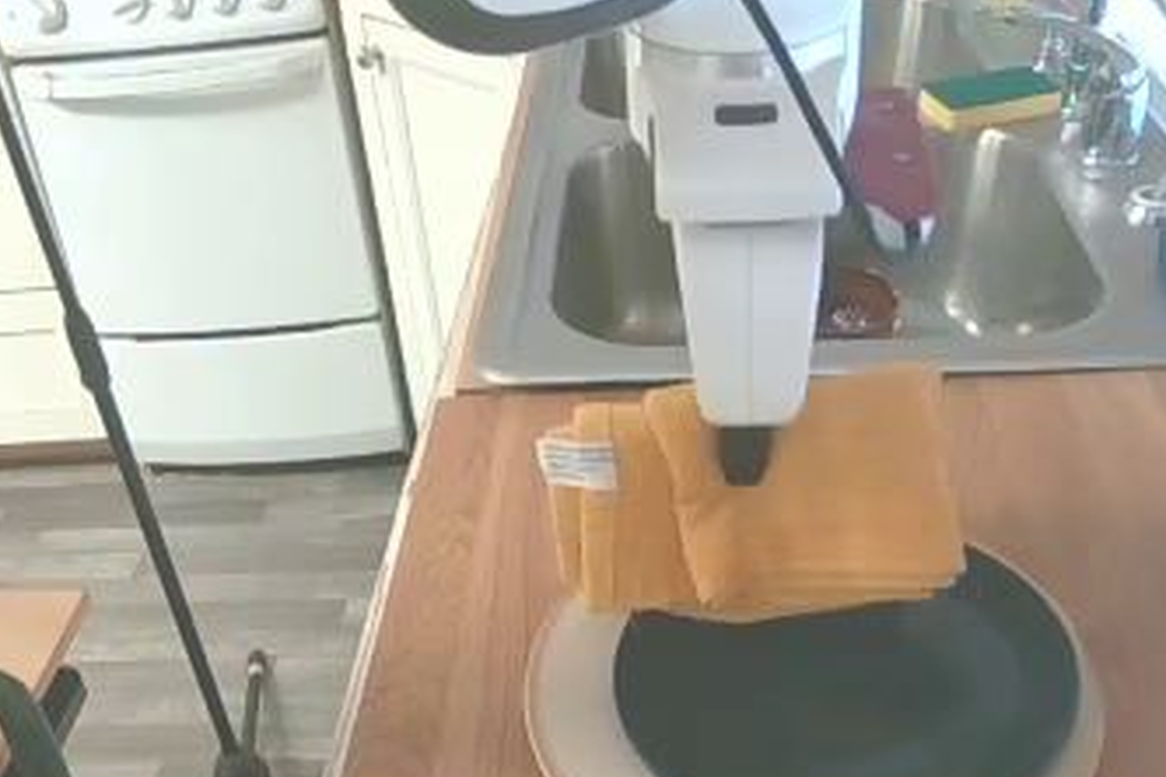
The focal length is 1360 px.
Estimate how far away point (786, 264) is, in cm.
46.3
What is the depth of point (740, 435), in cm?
60.3
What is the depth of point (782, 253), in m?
0.464
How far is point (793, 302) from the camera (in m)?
0.466
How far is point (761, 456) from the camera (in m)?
0.612
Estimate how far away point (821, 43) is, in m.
0.476
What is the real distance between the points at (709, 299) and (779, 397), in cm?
4.6
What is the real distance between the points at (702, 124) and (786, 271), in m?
0.060
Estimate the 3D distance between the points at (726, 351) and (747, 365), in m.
0.009
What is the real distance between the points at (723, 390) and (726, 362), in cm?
1.2
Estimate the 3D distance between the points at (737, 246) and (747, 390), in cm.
5.3
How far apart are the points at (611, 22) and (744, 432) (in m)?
0.219
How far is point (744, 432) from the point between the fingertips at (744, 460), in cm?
3.2
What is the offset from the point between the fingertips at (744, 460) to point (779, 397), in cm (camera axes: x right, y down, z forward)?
-1.1, -3.2, -14.6
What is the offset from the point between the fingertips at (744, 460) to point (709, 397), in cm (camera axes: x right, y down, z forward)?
-3.5, -3.2, -14.2
